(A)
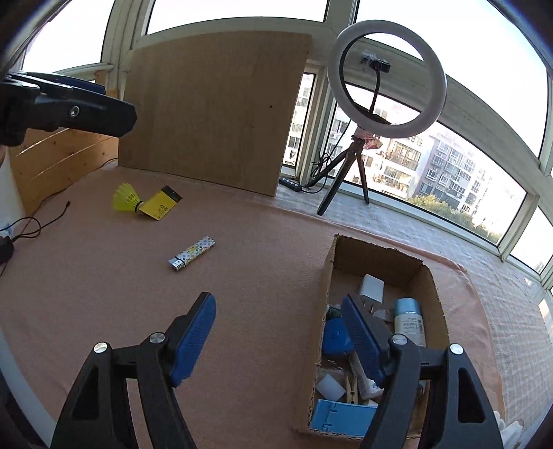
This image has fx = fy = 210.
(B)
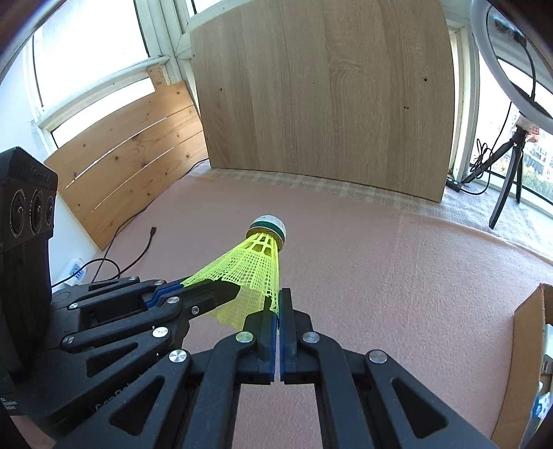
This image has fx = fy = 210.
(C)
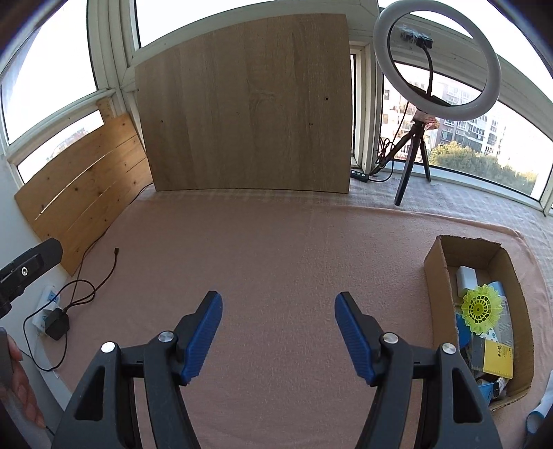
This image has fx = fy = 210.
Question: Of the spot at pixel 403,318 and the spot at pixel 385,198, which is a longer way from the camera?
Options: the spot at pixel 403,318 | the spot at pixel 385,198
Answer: the spot at pixel 385,198

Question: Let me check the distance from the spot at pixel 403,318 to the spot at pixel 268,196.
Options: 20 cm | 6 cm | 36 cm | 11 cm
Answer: 36 cm

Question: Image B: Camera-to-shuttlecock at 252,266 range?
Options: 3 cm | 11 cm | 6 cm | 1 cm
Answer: 11 cm

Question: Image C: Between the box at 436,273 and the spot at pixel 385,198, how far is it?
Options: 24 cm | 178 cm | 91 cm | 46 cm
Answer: 24 cm

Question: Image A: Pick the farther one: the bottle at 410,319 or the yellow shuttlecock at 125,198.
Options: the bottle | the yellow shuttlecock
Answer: the yellow shuttlecock

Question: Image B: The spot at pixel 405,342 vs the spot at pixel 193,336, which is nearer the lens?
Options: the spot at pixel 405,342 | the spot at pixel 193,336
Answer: the spot at pixel 405,342

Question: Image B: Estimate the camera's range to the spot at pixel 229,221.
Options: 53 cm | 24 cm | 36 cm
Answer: 36 cm

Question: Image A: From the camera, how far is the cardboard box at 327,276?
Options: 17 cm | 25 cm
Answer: 25 cm

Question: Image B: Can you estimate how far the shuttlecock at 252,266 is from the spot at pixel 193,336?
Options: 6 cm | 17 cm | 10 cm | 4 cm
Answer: 17 cm

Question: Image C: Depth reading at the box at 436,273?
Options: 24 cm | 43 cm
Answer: 24 cm

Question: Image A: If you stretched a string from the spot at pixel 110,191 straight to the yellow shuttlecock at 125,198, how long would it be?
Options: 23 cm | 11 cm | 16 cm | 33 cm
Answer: 16 cm

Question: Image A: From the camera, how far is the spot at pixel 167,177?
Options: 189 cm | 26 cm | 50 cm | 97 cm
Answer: 50 cm

